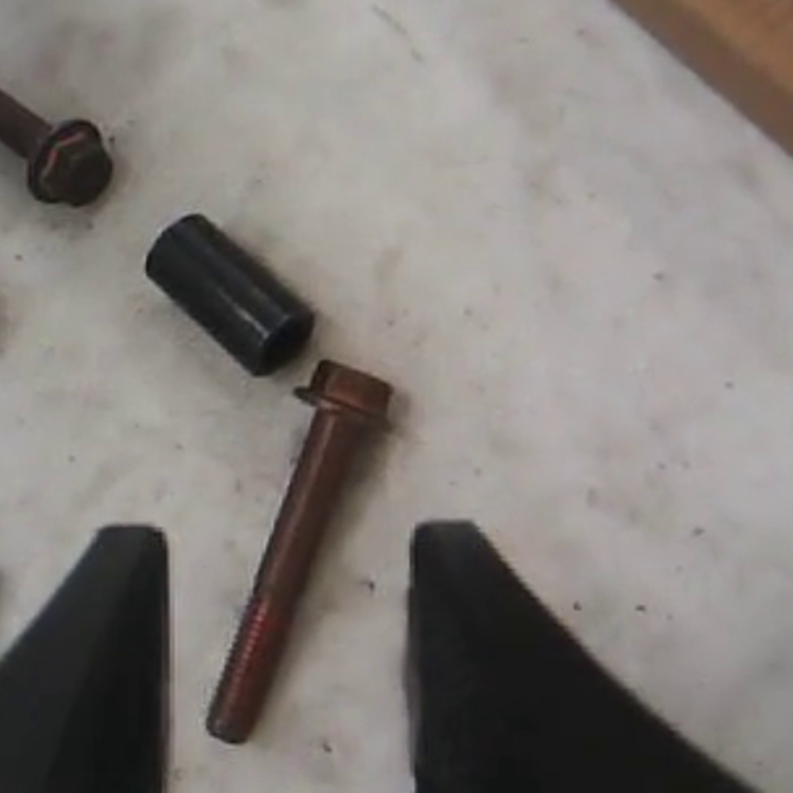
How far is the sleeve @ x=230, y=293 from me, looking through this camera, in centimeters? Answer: 25.0 centimeters
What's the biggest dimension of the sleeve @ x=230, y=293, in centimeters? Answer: 3.7 centimeters
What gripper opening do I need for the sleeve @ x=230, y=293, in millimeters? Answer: 17 millimeters
